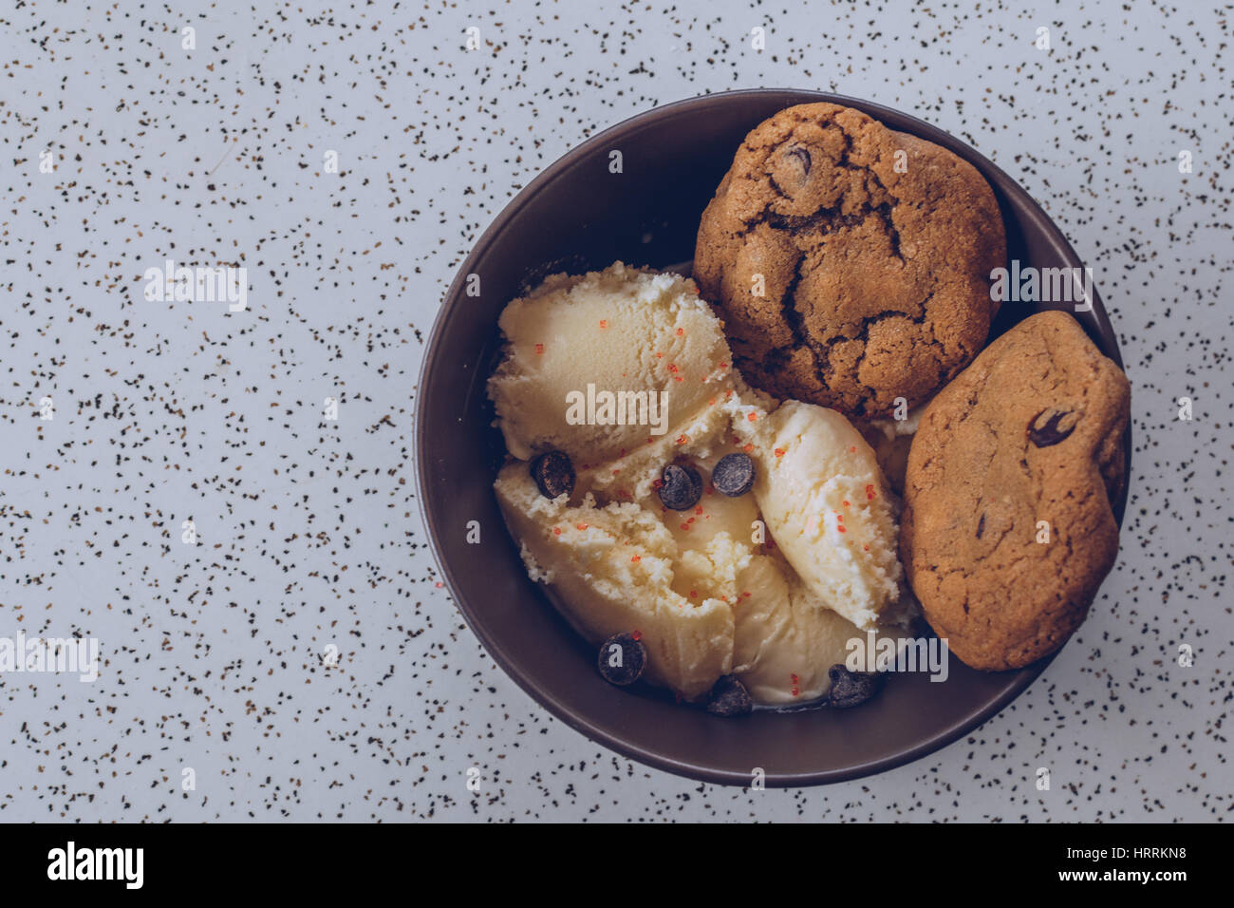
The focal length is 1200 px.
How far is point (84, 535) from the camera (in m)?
0.305
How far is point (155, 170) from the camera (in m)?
0.307
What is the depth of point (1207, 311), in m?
0.301
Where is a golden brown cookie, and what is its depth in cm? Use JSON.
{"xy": [1016, 494], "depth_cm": 23.7}
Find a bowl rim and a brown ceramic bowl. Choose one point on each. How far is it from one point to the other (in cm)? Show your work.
Bowl rim: pixel (432, 360), depth: about 24.9 cm
Brown ceramic bowl: pixel (474, 450), depth: about 26.7 cm
Difference across the image: about 2.0 cm
Depth difference = 26.7 - 24.9 = 1.8 cm
Distance = sqrt(difference across the image^2 + depth difference^2) = sqrt(2.0^2 + 1.8^2) = 2.7 cm
